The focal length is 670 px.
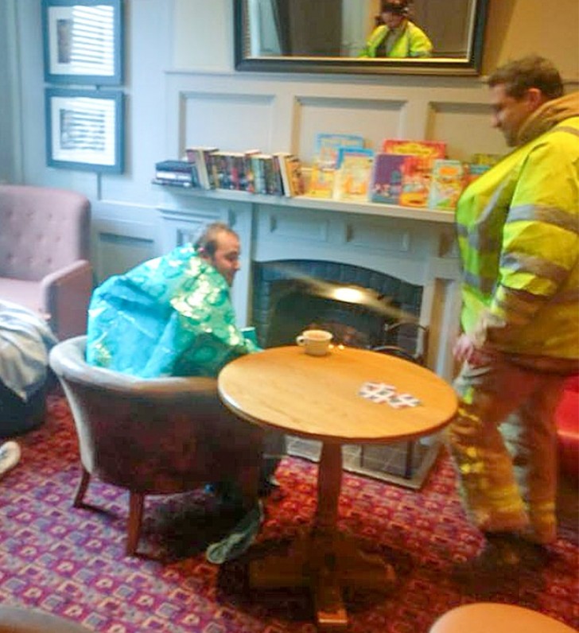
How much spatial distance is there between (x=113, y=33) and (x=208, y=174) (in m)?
1.11

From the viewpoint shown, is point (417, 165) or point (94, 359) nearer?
point (94, 359)

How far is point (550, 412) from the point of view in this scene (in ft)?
7.03

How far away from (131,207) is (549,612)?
9.64 feet

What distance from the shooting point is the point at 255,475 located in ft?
7.43

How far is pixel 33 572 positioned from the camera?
2.04m

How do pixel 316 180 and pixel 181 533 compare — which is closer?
pixel 181 533

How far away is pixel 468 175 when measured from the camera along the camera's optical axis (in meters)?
2.82

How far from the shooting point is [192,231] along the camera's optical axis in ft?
11.6

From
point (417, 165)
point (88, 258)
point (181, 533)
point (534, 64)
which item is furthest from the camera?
point (88, 258)

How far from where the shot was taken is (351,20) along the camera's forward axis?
299 cm

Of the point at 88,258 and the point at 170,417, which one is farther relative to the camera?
the point at 88,258

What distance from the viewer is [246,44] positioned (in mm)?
3207

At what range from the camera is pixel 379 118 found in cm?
305

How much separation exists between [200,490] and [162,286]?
90 cm

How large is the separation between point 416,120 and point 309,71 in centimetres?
56

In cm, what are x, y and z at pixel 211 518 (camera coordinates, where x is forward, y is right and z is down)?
(238, -28, 71)

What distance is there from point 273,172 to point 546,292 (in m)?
1.63

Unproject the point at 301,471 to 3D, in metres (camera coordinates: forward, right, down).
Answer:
(2.78, 0.05, 0.64)

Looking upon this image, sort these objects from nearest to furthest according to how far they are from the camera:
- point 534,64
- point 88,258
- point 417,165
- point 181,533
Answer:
point 534,64, point 181,533, point 417,165, point 88,258

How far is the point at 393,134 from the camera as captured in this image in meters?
3.03

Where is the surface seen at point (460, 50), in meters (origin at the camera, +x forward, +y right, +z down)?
(2.80, 0.71, -1.11)

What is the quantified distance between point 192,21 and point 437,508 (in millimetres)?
2541
